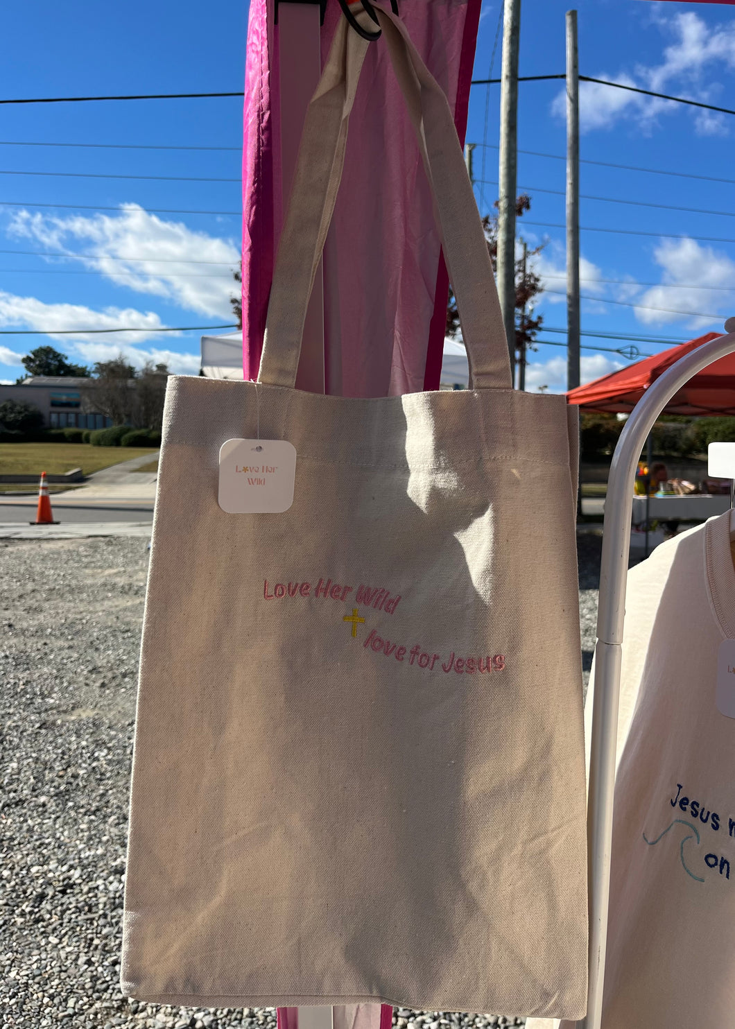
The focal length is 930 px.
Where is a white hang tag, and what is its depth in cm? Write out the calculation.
Position in the image: (256, 476)
Endpoints: (218, 502), (295, 448)
Span in pixels = sqrt((295 - 218)**2 + (502 - 448)**2) = 94 px
True span ~ 6.6 cm
Distance from the camera = focal length * true span / span in pixels = 930 * 6.6 / 94 = 65.3 cm
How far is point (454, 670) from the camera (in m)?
0.64
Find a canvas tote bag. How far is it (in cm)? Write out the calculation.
Position in the image: (367, 663)
Endpoints: (352, 1001), (388, 14)
Span in pixels = sqrt((388 - 352)**2 + (1001 - 14)**2) = 988 px
True span ~ 68.8 cm
Distance from the camera = focal length * true span / span in pixels = 930 * 68.8 / 988 = 64.8 cm
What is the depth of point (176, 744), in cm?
64.7
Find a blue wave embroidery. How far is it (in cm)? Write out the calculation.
Position in the image: (683, 843)
Endpoints: (669, 825), (702, 882)
Span in pixels = sqrt((702 - 669)**2 + (882 - 825)**2) = 66 px
True span ~ 5.1 cm
Distance from the camera = focal length * true span / span in pixels = 930 * 5.1 / 66 = 71.9 cm
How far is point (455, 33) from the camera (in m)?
0.81
